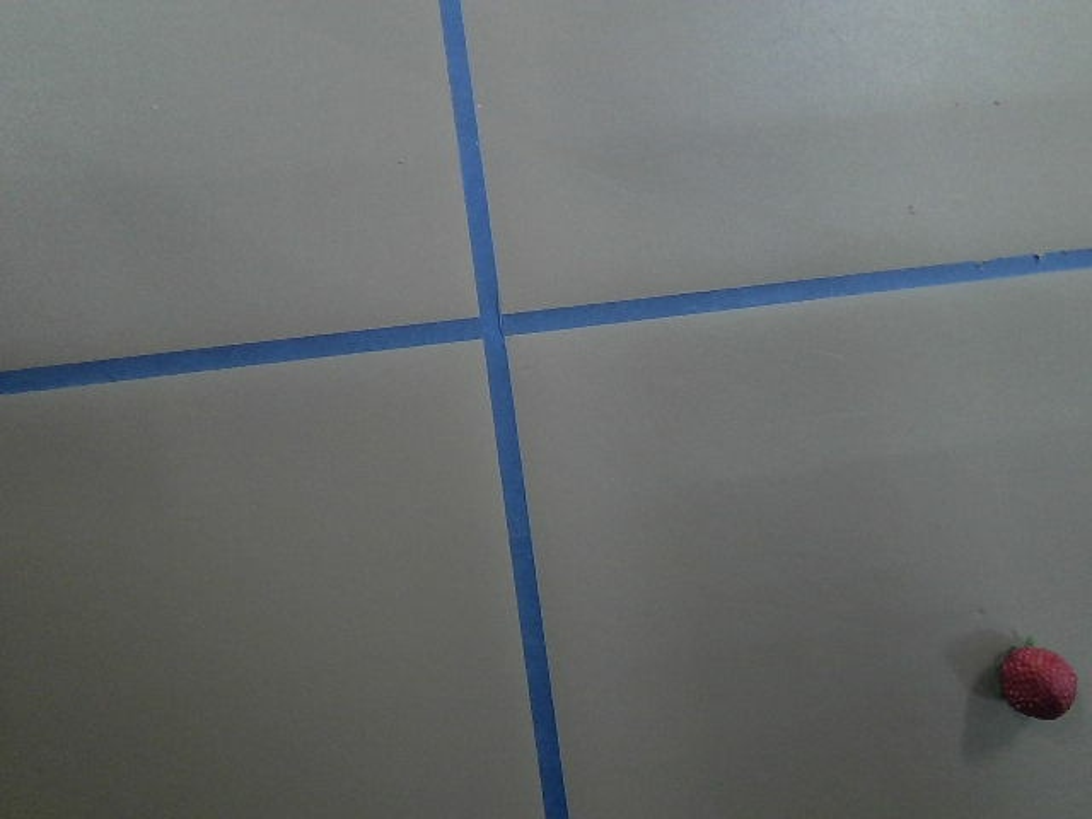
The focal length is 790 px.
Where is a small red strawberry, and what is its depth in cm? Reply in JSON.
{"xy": [1036, 674], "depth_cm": 34.1}
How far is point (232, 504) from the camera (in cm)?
33.5
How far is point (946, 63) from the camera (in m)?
0.382
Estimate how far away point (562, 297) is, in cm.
35.5
